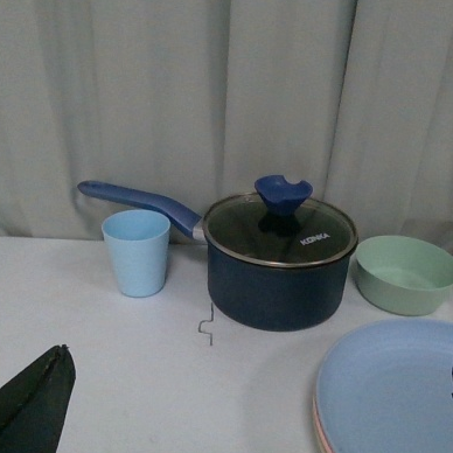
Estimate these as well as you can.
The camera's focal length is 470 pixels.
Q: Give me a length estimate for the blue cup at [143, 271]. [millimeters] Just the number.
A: 102
